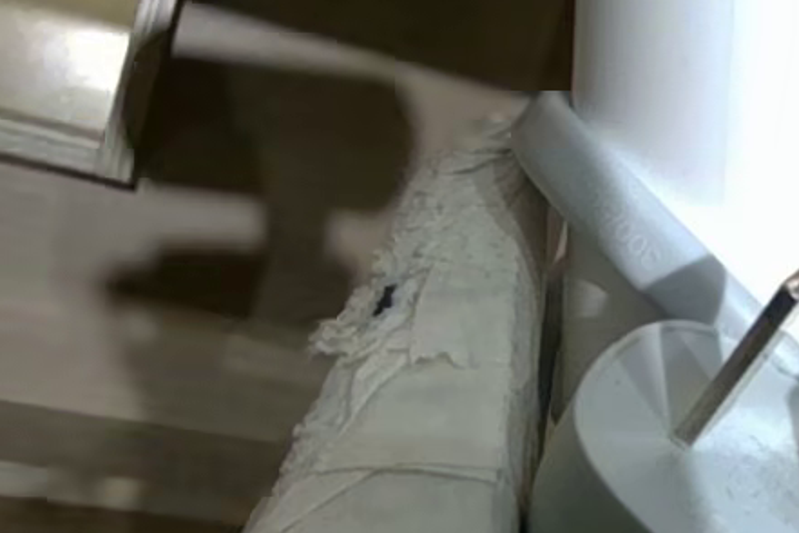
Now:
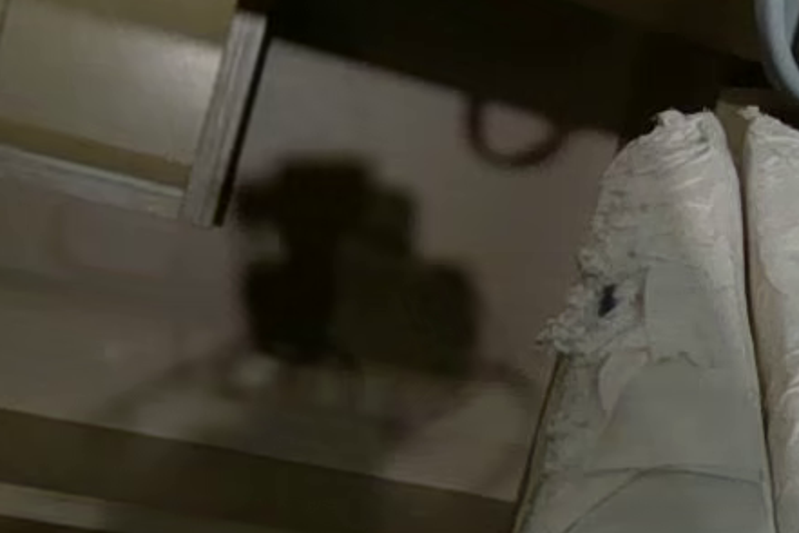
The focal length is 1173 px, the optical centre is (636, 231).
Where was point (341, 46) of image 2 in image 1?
[252, 7]
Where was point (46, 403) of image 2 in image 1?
out of view
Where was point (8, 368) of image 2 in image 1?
out of view
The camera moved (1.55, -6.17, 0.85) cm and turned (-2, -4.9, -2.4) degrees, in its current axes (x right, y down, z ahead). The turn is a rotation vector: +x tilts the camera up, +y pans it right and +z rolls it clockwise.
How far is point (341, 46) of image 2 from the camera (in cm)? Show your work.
Match in image 1: (252, 7)
Lens distortion: small
Without the rotation = (252, 7) rotated by (2, 4.9, 2.4) degrees = (368, -44)
Disparity in y = -44 - 46 = -90 px
Pixels from centre = -44 - 231 = -275 px
Depth = (focal length × move down - pixels from centre × move ahead) / disparity = (1173 × (-6.17) - (-275) × 0.85) / (-90) = (-7237.41 - (-233.75)) / (-90) = -7003.66 / (-90) = 77.8 cm
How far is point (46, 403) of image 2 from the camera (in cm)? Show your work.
Match in image 1: out of view, so can't triangulate
Estimated depth ≈ 75.0 cm
